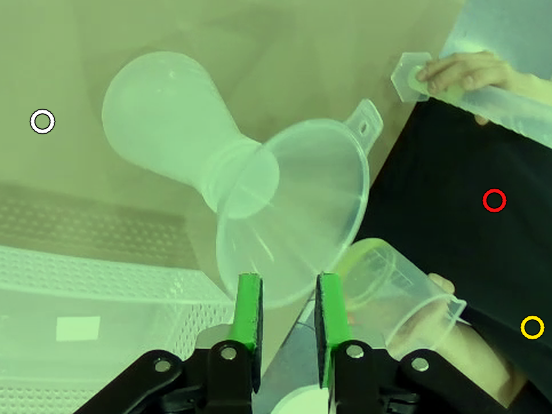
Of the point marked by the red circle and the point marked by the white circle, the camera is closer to the point marked by the white circle.
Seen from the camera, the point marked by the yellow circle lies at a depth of 42.0 cm.
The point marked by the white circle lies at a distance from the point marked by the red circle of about 50.2 cm.
